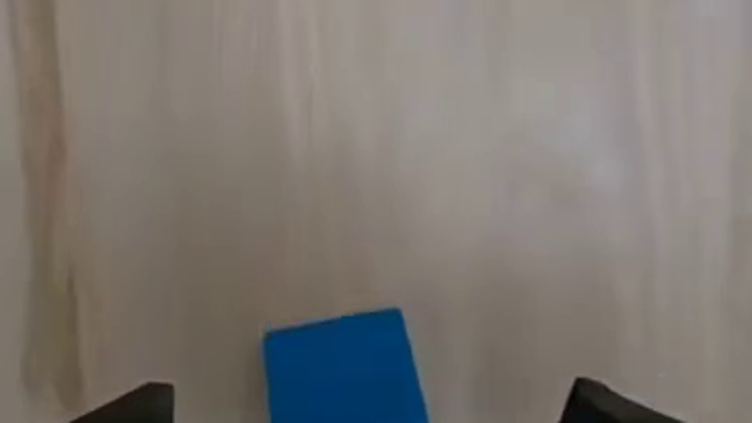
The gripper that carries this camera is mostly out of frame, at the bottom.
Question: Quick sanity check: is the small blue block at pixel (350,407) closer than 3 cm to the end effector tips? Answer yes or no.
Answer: yes

